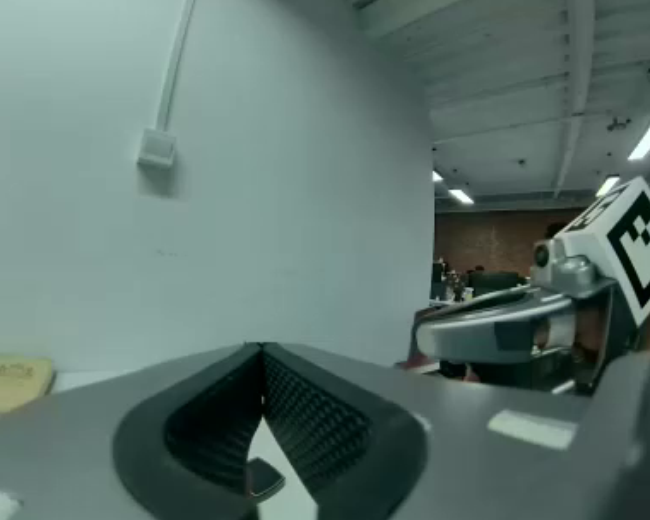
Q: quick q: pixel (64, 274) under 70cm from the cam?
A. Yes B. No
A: A
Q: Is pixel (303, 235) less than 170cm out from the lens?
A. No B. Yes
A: B
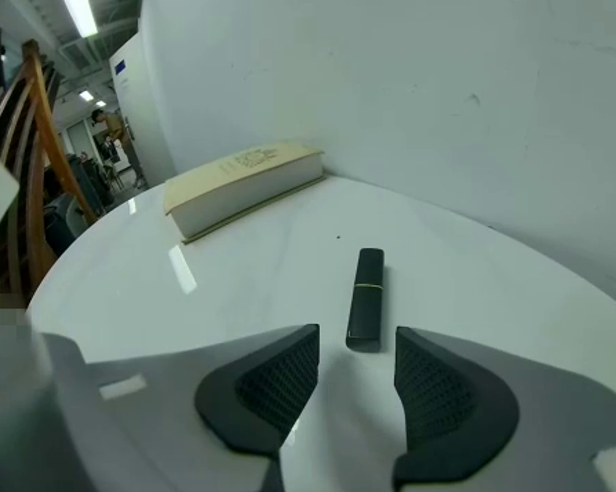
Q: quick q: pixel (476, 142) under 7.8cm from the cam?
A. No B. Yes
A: A
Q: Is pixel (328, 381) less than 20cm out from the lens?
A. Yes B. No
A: A
